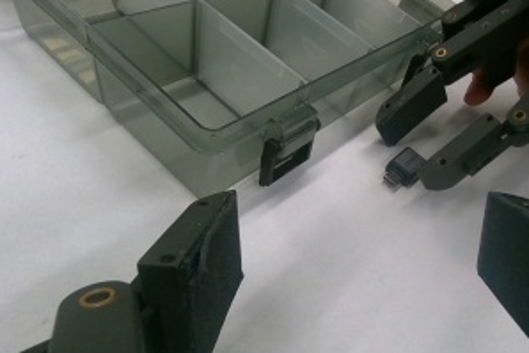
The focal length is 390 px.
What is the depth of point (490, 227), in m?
0.082
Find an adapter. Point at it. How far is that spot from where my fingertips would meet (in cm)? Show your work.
Where the fingertips would meet: pixel (355, 219), depth ≈ 11.2 cm
Adapter: pixel (402, 167), depth ≈ 18.9 cm
Ahead = object depth - fingertip depth = 18.9 - 11.2 = 7.7 cm
Right of the fingertips ≈ 3.0 cm
Down from the fingertips ≈ -2.4 cm
Total distance = sqrt(ahead^2 + right^2 + down^2) = sqrt(7.7^2 + 3.0^2 + (-2.4)^2) = 8.6 cm
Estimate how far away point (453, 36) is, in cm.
19.2
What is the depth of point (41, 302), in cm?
11.8
